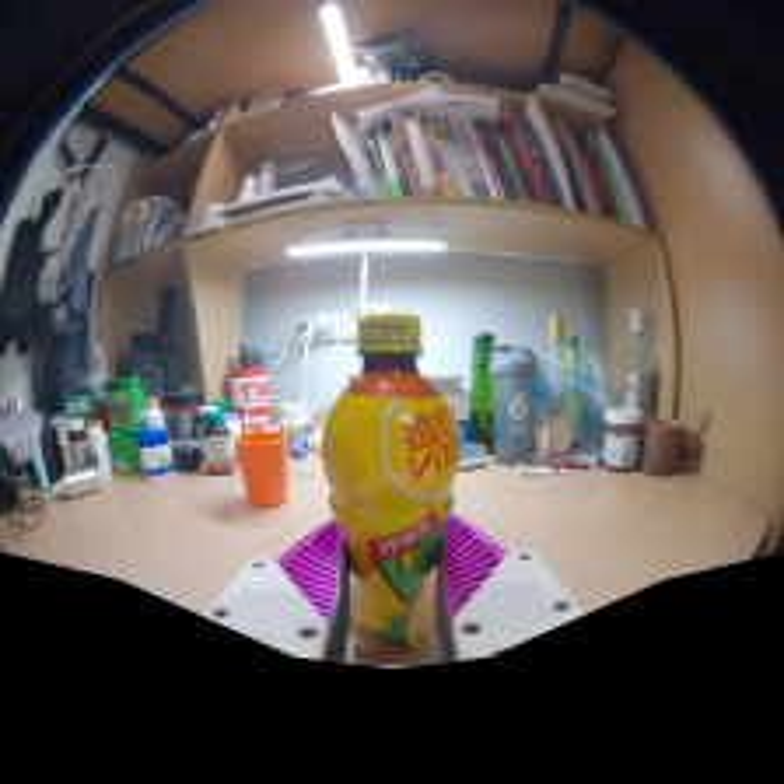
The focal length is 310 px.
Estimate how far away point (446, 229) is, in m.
0.534
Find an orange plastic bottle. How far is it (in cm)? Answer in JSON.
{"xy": [390, 439], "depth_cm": 9.6}
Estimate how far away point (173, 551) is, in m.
0.220
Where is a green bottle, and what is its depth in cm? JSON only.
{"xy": [481, 425], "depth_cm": 62.0}
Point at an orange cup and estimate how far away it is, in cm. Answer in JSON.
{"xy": [264, 460], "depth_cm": 35.4}
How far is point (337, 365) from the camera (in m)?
0.830
